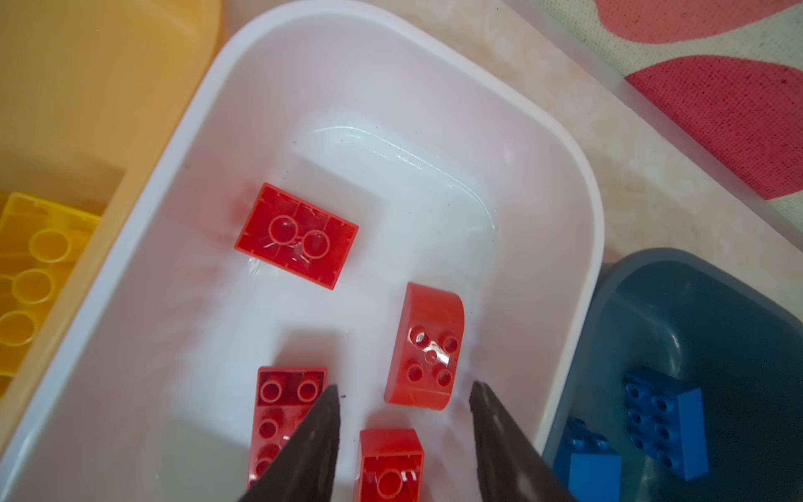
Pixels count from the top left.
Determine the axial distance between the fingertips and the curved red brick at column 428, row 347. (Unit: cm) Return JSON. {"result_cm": 4.7}
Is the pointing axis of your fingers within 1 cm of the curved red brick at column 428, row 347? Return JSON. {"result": false}
